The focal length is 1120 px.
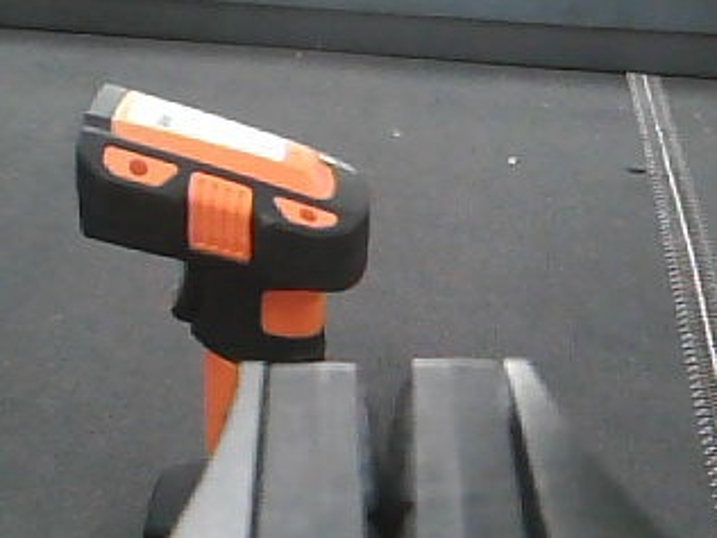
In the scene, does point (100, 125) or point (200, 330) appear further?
point (200, 330)

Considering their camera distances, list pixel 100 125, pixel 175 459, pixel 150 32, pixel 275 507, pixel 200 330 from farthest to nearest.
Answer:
pixel 150 32 > pixel 175 459 > pixel 200 330 > pixel 100 125 > pixel 275 507

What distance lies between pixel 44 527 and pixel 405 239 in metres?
0.298

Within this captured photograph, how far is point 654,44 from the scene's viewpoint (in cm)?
95.6

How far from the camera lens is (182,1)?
1005 mm

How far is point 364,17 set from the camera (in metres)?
0.985

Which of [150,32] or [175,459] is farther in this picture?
[150,32]

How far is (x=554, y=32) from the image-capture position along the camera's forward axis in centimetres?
96.4

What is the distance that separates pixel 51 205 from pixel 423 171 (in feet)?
0.822

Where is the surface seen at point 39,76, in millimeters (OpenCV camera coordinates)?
(-266, -161, 934)

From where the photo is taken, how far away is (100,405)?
1.801 feet

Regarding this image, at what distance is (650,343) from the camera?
23.73 inches

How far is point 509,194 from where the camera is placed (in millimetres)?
757

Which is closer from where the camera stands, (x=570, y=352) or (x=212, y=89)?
(x=570, y=352)

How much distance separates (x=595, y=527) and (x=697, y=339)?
21.34 inches

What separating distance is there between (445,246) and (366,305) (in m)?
0.086

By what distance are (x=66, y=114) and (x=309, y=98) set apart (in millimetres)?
189

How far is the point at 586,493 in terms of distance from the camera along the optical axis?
0.097 metres

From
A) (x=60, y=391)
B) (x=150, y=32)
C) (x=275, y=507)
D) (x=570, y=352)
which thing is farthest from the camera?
(x=150, y=32)

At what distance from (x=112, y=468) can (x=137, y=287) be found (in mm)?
155

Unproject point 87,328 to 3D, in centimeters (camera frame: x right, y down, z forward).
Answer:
(-14.3, 3.1, 60.7)

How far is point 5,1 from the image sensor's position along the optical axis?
1033mm

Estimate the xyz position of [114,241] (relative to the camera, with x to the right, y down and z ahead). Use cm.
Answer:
(-8.0, -0.9, 37.5)
